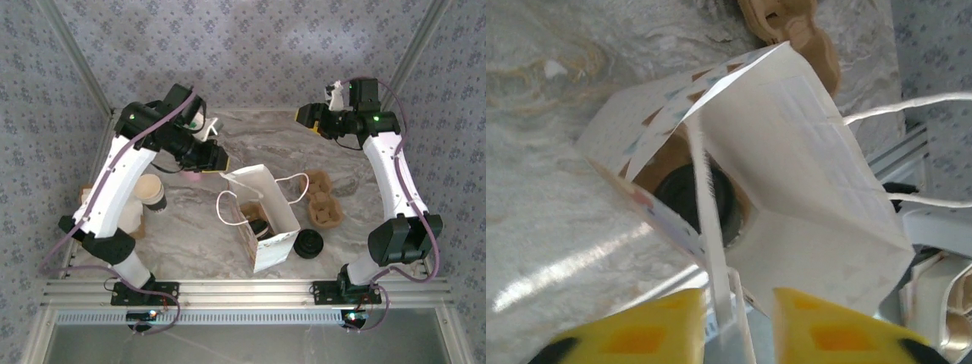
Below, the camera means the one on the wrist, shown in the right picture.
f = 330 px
Depth of the coffee located at (680, 194) from the viewer?
Answer:
34.0 centimeters.
Is the gripper lined up with the white bag located at (813, 197) to within 4.4 centimeters?
Answer:
No.
How much lateral travel brings the tool tip in line with the coffee located at (680, 194)?
Answer:
5.8 centimeters to the left.
